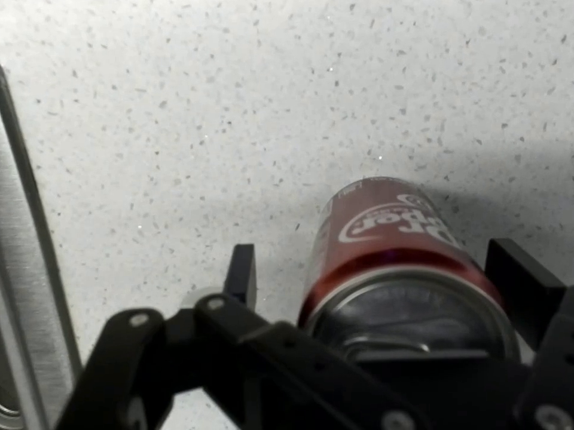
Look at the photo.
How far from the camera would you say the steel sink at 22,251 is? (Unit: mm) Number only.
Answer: 233
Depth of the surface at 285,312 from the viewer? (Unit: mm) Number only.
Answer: 225
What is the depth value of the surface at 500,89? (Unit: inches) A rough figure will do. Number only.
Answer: 7
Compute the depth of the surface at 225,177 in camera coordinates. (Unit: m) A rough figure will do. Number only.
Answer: 0.21
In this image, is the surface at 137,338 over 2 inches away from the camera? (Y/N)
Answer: Y
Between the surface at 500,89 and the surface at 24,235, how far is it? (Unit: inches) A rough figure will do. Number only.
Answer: 9
